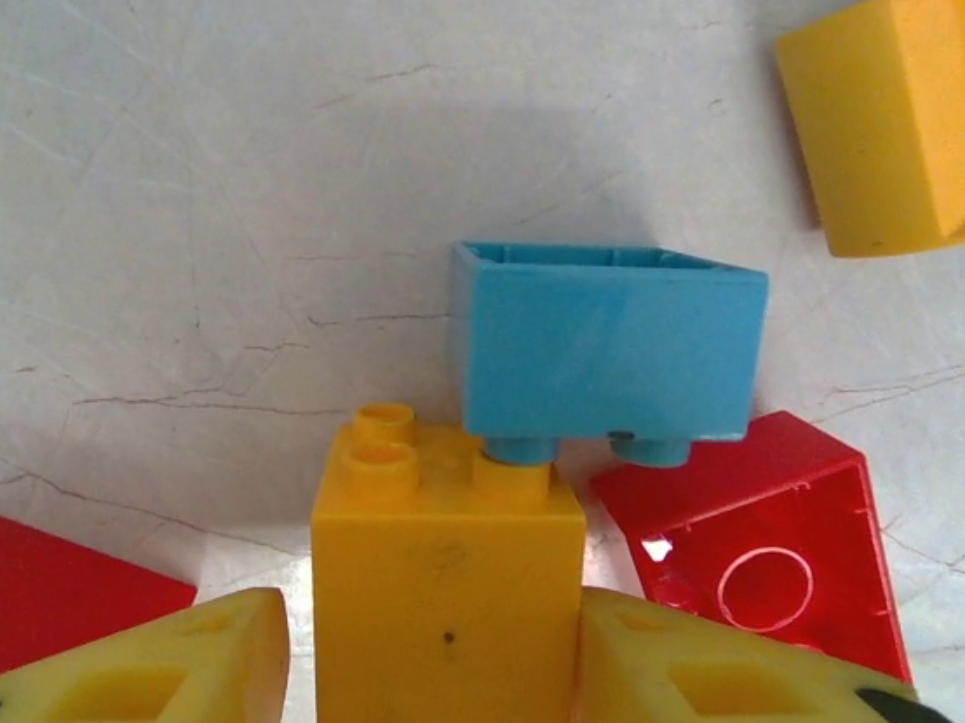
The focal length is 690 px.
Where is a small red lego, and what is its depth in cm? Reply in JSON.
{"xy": [753, 537], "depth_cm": 9.1}
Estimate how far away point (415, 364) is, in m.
0.10
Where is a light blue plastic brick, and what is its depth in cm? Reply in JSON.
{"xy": [626, 345], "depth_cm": 7.3}
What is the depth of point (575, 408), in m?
0.07
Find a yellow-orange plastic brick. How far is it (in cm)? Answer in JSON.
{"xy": [448, 547], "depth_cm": 7.8}
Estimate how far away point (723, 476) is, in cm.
9.2
